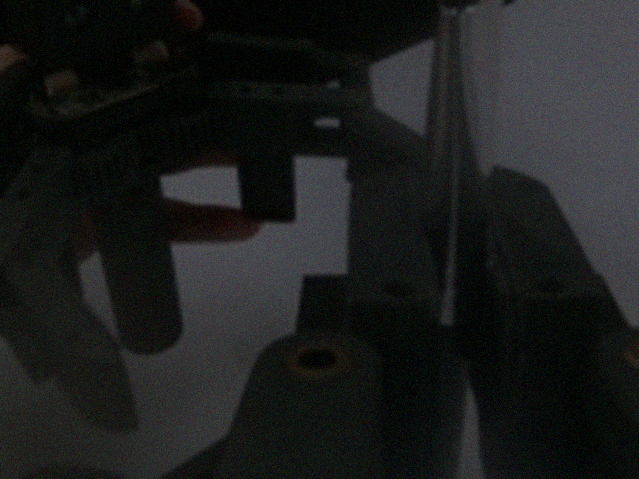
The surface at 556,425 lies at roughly 7.6 cm from the camera.
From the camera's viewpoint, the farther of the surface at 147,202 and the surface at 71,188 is the surface at 147,202.
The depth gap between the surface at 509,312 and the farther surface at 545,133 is 32.6 cm.
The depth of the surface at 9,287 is 17.1 cm.
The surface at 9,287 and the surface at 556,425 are 13.0 cm apart.
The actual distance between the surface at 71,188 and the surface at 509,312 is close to 15.7 cm.
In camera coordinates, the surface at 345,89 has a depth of 24.1 cm.
